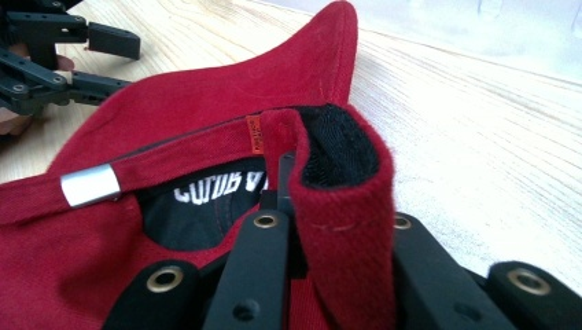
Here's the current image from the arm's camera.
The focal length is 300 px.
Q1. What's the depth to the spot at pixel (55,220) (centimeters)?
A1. about 15.9 cm

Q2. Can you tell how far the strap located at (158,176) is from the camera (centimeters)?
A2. about 17.0 cm

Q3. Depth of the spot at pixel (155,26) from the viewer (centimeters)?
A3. about 29.7 cm

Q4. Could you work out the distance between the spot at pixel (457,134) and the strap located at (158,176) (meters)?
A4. about 0.164 m

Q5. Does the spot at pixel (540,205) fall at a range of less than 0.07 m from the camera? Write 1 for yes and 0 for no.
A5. 0

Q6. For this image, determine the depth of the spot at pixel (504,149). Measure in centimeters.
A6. about 14.3 cm

